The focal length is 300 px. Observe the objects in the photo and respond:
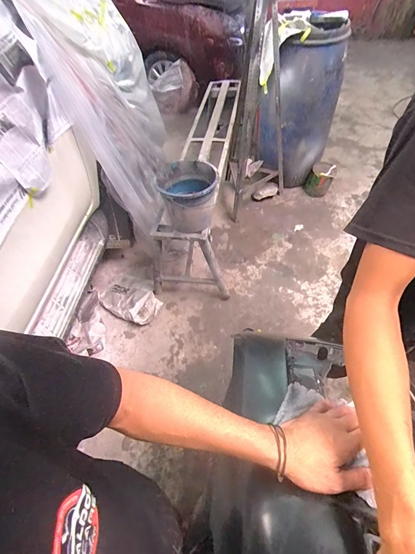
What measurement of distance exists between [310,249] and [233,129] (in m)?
0.867

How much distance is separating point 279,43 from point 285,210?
39.91 inches

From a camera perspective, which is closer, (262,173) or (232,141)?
(232,141)

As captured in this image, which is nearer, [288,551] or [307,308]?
[288,551]

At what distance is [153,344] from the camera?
1575mm

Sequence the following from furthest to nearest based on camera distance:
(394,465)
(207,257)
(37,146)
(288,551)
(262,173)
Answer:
1. (262,173)
2. (207,257)
3. (37,146)
4. (288,551)
5. (394,465)

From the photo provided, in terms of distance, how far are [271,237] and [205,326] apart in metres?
0.823

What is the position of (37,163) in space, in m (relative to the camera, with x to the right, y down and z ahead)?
(-0.496, -0.333, 0.889)

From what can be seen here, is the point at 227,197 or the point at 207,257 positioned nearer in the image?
the point at 207,257

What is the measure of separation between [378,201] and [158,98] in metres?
2.618

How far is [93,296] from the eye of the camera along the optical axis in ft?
5.519

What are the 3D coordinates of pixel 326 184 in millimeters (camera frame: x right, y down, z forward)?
(802, -624, 2049)

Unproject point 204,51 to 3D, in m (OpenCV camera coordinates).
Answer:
(-0.021, -1.631, 2.198)

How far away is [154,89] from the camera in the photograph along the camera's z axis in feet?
7.840

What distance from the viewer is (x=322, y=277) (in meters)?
1.793

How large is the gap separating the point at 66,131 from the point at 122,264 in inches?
36.00

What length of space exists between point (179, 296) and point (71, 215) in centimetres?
73.9

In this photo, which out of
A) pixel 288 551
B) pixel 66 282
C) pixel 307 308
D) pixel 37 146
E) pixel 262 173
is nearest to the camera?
pixel 288 551

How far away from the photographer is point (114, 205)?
4.948 feet

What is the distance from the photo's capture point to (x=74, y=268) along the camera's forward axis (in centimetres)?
129.6

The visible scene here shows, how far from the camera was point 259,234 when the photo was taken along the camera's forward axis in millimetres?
2110

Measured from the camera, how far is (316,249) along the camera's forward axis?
6.309 ft

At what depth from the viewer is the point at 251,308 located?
1.727m
